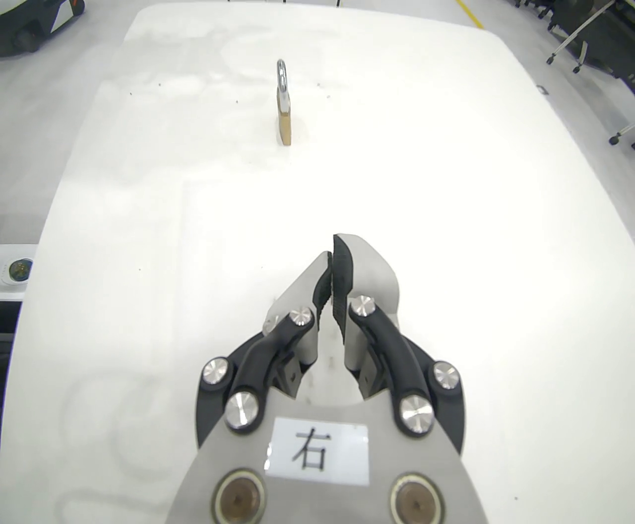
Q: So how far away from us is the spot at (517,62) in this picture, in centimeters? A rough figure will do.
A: The range from the camera to the spot at (517,62) is 36 cm.
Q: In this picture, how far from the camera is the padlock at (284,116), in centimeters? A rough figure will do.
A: The estimated depth of the padlock at (284,116) from the camera is 21 cm.
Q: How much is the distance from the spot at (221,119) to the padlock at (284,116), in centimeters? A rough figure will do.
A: The spot at (221,119) and the padlock at (284,116) are 8 cm apart.
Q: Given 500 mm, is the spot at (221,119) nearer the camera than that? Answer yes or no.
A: Yes.
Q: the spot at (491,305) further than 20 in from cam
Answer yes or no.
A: No.
